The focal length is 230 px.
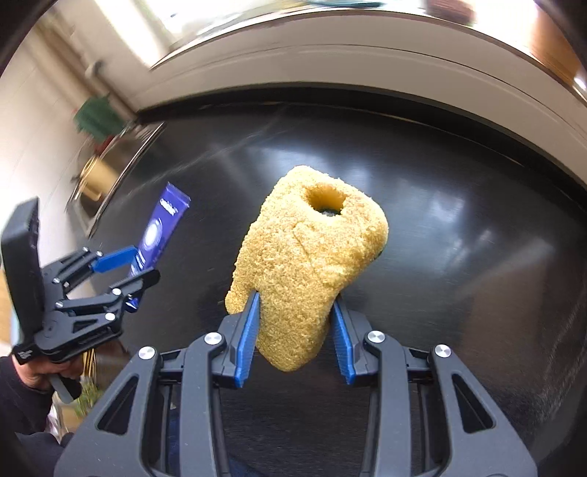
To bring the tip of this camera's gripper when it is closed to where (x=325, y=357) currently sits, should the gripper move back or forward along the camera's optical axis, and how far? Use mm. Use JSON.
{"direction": "forward", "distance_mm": 62}

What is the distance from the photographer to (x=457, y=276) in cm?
18.3

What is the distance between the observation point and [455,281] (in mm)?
183

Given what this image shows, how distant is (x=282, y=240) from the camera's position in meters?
0.107

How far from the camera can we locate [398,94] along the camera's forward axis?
0.257 m

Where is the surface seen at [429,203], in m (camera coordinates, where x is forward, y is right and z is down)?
(0.222, 0.154, -0.043)

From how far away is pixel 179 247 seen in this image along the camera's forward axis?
11.56 inches

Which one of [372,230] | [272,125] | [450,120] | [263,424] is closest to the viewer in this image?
[372,230]

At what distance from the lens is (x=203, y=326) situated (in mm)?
237

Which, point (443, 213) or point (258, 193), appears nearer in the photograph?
point (443, 213)

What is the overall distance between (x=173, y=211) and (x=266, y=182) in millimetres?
140

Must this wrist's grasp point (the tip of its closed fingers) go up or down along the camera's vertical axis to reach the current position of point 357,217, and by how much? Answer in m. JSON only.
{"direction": "up", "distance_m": 0.047}

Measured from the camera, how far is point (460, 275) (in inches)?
7.20

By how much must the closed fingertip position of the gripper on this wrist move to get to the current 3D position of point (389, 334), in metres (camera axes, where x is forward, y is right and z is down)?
(0.055, 0.087, 0.050)

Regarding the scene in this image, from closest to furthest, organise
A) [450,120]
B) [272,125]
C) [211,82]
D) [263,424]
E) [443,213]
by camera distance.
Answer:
[263,424]
[443,213]
[450,120]
[272,125]
[211,82]

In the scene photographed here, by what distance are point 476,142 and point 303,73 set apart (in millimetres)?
305

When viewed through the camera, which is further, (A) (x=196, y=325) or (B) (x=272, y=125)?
(B) (x=272, y=125)

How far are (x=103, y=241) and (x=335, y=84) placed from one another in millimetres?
574

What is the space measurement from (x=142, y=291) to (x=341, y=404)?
211 mm

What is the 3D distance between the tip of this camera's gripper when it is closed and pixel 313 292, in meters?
0.035

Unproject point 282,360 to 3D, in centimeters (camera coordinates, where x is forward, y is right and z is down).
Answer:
(10.9, -0.6, 6.4)

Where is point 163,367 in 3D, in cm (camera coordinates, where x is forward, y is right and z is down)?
(6.2, -4.8, 4.6)

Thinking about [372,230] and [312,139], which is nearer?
[372,230]

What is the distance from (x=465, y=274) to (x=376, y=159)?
0.577ft

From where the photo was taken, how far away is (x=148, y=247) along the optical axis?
193 mm

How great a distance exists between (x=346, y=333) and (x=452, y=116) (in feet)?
1.108

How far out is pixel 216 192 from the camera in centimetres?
31.5
